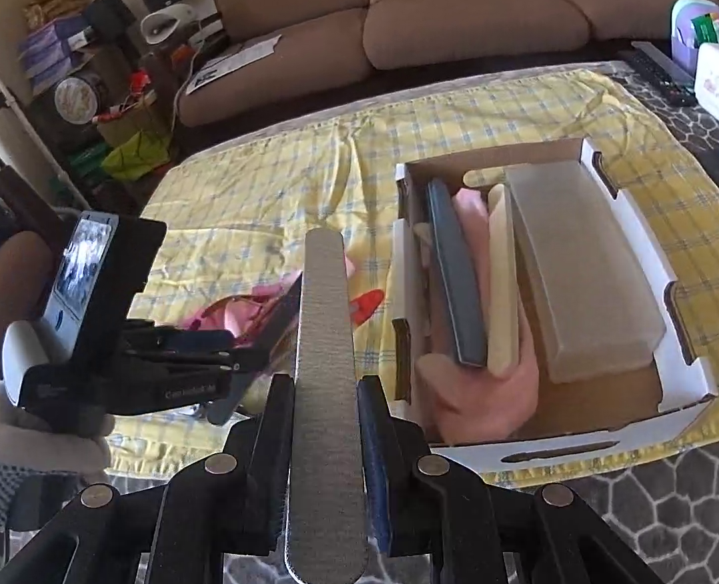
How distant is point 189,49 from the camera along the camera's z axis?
1204mm

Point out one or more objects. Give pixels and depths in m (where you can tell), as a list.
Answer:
- grey nail file [324, 371]: 0.128 m
- dark file [457, 277]: 0.283 m
- white cardboard box [687, 371]
- cream file [504, 277]: 0.270 m
- translucent case [581, 264]: 0.245 m

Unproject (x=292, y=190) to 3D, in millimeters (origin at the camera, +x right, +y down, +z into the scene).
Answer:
(-78, -120, 471)

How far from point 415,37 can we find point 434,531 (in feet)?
3.572

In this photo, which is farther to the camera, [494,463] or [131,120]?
[131,120]

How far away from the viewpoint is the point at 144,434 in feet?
0.993

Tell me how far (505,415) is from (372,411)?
0.123 meters

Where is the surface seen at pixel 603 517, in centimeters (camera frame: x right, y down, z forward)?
(14.3, 12.9, 18.0)

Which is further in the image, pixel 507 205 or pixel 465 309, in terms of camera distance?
pixel 507 205

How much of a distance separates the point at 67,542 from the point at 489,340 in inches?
9.65

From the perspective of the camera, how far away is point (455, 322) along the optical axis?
0.263 metres

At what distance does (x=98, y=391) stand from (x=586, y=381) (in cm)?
28.0

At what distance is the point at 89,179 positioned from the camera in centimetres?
135.8

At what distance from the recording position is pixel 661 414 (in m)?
0.150

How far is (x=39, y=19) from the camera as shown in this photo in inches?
42.90

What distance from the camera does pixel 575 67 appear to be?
51.3 centimetres

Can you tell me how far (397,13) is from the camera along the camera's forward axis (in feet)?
3.165

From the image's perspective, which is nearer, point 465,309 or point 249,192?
point 465,309
